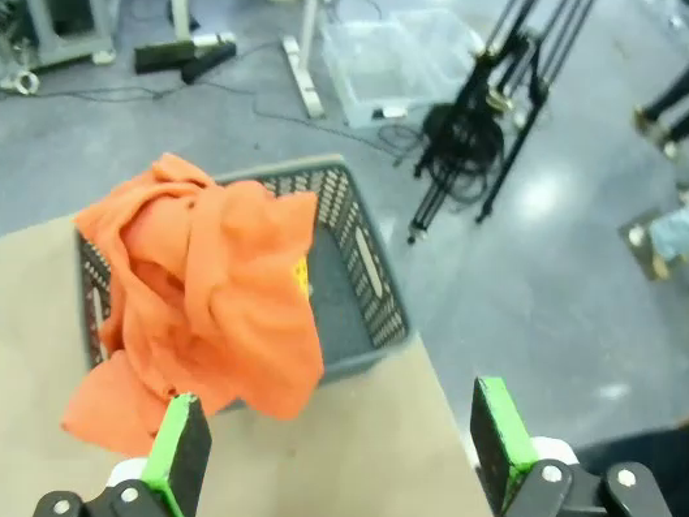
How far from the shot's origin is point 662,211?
1.954 meters

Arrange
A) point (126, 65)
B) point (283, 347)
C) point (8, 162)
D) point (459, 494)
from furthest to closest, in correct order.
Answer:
point (126, 65) > point (8, 162) > point (459, 494) > point (283, 347)

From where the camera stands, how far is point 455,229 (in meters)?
1.719

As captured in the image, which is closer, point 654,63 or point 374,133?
point 374,133

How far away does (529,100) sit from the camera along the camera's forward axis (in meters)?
1.193

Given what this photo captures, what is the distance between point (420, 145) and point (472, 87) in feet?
1.942

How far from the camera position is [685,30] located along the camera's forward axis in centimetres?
306.4

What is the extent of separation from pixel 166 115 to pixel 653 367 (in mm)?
2193

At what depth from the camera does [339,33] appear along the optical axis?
1.938m

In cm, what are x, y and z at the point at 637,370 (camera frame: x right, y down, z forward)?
(112.5, 42.4, 155.5)

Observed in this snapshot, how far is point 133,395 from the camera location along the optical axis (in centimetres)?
33.5

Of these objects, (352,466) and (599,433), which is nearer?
(352,466)

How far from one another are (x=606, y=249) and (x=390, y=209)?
942mm

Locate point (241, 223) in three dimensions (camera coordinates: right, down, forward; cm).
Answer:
(-7.6, -2.6, 34.5)

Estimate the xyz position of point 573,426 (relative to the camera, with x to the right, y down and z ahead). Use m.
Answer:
(0.782, 0.572, 1.430)

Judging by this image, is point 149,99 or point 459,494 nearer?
point 459,494

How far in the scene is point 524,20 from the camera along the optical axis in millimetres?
1040

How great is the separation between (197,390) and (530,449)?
29.6 centimetres

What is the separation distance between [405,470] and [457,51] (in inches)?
81.81

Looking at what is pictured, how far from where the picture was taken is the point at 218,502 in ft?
1.475

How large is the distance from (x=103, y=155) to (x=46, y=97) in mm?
534

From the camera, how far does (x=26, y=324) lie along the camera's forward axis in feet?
1.646

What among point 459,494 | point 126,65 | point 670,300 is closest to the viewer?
point 459,494
